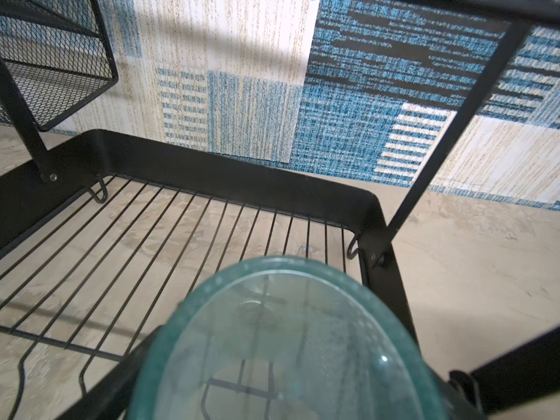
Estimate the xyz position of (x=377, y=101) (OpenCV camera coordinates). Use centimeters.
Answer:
(13.4, -14.1, 33.1)

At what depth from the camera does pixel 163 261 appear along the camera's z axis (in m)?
0.20

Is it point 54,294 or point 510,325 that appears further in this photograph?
point 510,325

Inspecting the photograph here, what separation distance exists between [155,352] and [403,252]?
0.28 m

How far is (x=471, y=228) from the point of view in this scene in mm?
324

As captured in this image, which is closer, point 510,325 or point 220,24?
point 510,325

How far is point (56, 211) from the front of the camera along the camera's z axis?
204 millimetres

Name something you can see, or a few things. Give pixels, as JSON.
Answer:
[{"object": "teal cup", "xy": [289, 338]}]

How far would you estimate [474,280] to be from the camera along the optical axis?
260mm

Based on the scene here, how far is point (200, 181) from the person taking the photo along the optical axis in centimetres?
24.4

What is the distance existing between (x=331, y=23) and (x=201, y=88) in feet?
0.60

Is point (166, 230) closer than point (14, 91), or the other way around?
point (14, 91)

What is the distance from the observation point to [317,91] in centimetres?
32.4

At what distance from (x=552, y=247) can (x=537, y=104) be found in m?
0.18

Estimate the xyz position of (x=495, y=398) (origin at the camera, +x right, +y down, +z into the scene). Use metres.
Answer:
(0.066, 0.054, 0.076)

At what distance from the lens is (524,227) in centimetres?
34.7

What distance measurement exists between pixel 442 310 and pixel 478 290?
0.196ft

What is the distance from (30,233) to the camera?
0.614 feet
